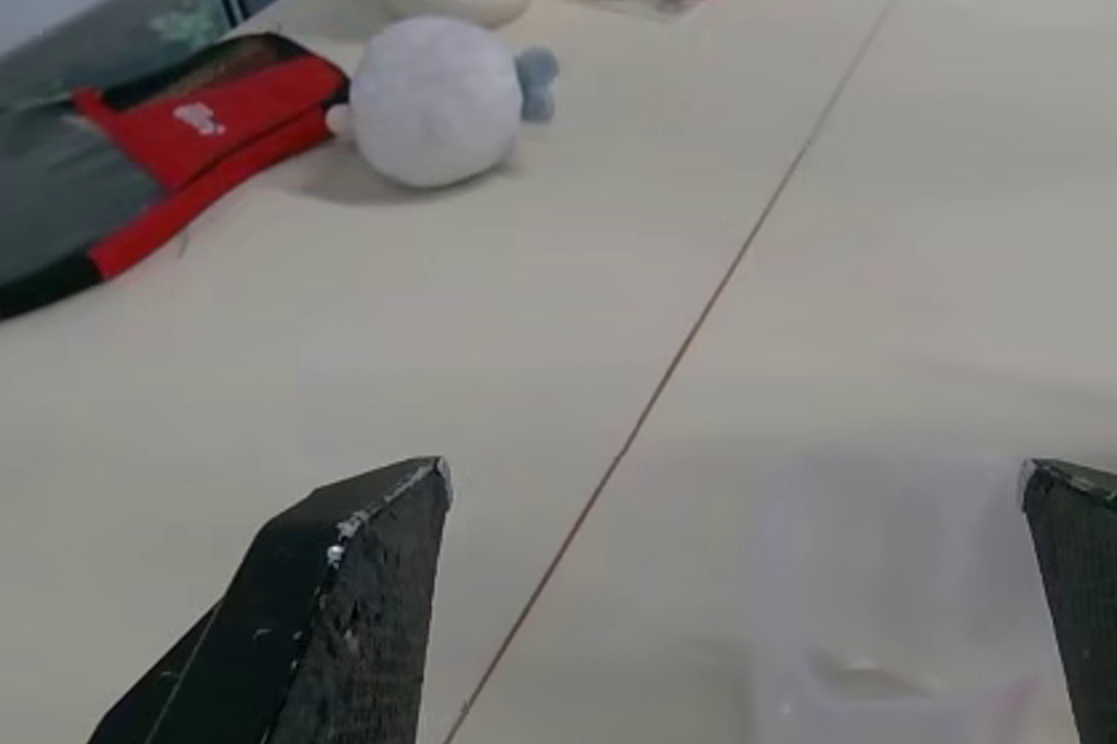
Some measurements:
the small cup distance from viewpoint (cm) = 29.8
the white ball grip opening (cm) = 7.8
